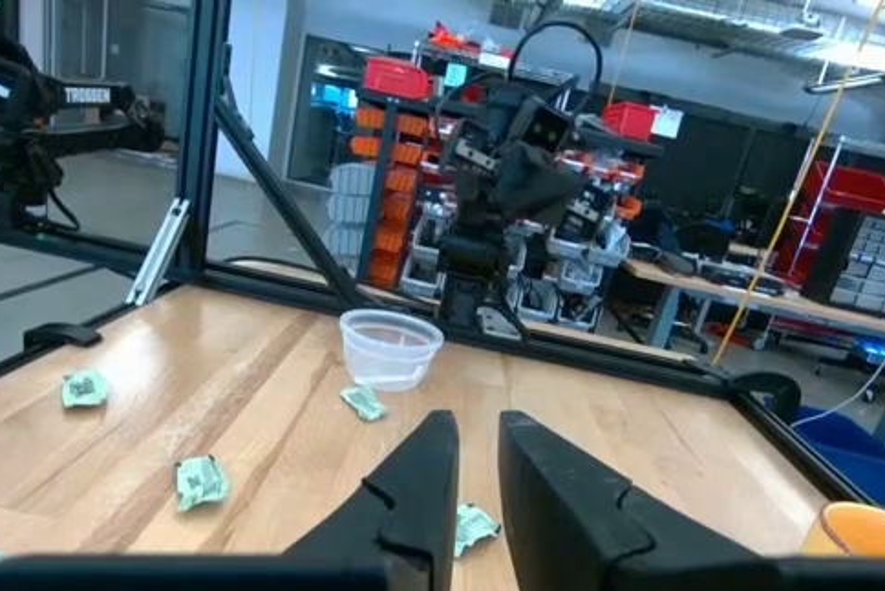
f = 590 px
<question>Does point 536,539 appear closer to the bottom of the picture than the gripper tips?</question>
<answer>Yes.</answer>
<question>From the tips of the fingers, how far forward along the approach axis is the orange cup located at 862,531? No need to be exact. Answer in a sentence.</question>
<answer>In the pointing direction, the distance still to close between the jaws and the orange cup located at 862,531 is 15 cm.</answer>
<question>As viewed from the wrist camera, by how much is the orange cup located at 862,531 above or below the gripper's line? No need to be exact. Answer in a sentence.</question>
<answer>For the arm to point straight at the orange cup located at 862,531, its up/down shift in the gripper's own frame is 15 cm down.</answer>
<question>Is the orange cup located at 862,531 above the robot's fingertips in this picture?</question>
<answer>No.</answer>
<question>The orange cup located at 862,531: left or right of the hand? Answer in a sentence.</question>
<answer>The orange cup located at 862,531 is positioned to the gripper's right.</answer>
